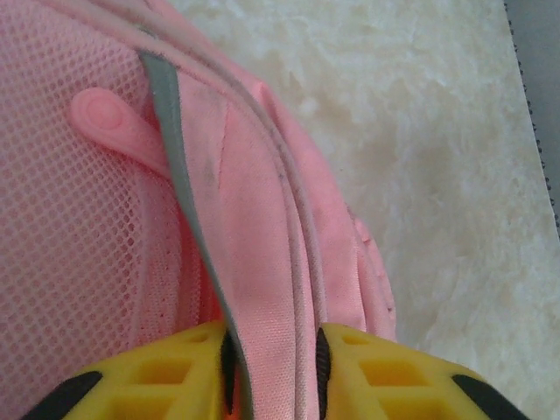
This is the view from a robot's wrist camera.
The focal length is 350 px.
more distant of the spot at pixel (462, 336) / the spot at pixel (170, 339) ... the spot at pixel (462, 336)
more distant of the spot at pixel (537, 270) / the spot at pixel (226, 35) ... the spot at pixel (537, 270)
more distant of the spot at pixel (250, 24) / the spot at pixel (541, 188) ... the spot at pixel (541, 188)
the spot at pixel (425, 80) distance from lens ... 12.8 inches
Euclidean the spot at pixel (541, 188)–the spot at pixel (462, 336) ... 9.9 inches
